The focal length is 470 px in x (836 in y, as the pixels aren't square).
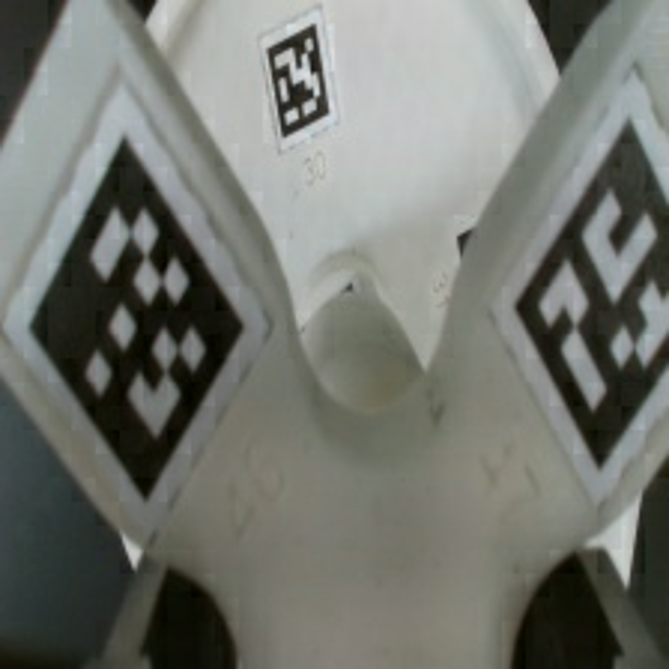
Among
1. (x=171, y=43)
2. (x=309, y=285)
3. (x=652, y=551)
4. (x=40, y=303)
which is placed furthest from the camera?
(x=652, y=551)

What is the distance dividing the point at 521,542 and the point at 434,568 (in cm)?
1.3

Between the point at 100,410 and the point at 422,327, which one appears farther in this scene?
the point at 422,327

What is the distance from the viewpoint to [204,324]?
0.06m

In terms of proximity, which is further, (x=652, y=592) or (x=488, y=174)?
(x=652, y=592)

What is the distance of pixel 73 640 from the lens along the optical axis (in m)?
0.22

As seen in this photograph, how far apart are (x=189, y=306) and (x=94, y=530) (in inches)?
7.26

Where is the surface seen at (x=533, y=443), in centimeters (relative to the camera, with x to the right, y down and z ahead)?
(2.7, 0.9, 6.5)

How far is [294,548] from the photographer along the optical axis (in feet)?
0.23

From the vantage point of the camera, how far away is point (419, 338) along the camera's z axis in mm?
205

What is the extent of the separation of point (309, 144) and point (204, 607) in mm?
138

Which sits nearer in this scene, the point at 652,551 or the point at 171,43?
the point at 171,43

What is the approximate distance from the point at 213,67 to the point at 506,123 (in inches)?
4.70

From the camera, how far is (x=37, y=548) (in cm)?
21.1

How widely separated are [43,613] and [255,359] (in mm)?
209

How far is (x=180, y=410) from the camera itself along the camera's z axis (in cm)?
6.3

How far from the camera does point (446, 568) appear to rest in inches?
2.83

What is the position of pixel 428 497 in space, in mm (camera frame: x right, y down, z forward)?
(13, 14, 69)

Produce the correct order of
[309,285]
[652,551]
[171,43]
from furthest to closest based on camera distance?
[652,551]
[309,285]
[171,43]

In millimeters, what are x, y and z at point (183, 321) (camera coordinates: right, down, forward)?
(-20, -1, 60)

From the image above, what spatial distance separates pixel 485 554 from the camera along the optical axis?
0.234ft

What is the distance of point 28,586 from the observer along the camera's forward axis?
8.38 inches

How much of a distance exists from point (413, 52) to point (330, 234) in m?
0.05
